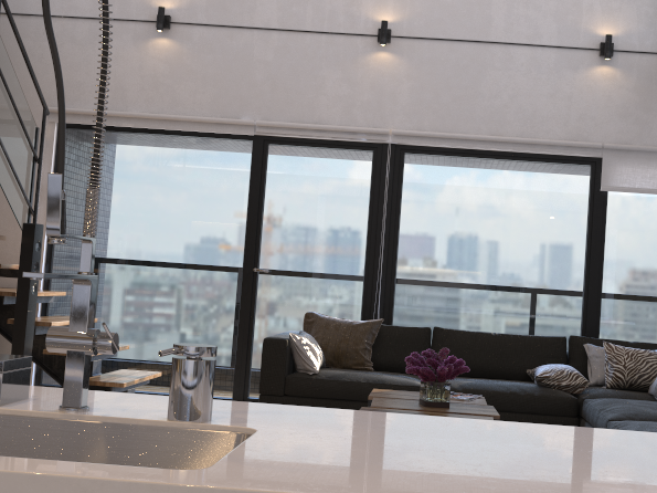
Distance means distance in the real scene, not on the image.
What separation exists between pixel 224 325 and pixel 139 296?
70cm

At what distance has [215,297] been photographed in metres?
7.65

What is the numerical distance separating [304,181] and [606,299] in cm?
249

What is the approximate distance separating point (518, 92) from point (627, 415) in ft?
10.0

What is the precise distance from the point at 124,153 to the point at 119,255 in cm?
80

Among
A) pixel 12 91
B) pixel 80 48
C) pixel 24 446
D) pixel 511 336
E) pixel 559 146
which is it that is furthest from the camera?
pixel 80 48

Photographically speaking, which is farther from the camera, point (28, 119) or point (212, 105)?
point (212, 105)

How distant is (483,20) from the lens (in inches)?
293

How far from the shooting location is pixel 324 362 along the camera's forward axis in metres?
6.56

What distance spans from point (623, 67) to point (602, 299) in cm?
177

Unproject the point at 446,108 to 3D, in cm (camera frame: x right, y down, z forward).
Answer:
(90, -105, 744)

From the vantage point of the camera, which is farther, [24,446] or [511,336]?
[511,336]

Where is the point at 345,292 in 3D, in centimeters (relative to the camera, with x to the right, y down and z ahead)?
(13, 35, 755)

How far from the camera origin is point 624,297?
7.30 meters

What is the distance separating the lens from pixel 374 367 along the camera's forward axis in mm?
6878

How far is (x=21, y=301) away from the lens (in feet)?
21.7

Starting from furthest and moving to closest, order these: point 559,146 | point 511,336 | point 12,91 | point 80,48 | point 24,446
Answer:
point 80,48 > point 559,146 > point 511,336 > point 12,91 > point 24,446

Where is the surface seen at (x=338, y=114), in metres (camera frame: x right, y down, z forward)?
(0.08, -1.01, 7.54)

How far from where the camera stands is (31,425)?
174cm

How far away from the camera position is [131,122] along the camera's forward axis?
25.3 feet

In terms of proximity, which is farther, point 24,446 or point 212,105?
point 212,105

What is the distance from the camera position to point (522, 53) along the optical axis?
739cm

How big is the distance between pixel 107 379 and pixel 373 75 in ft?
9.72
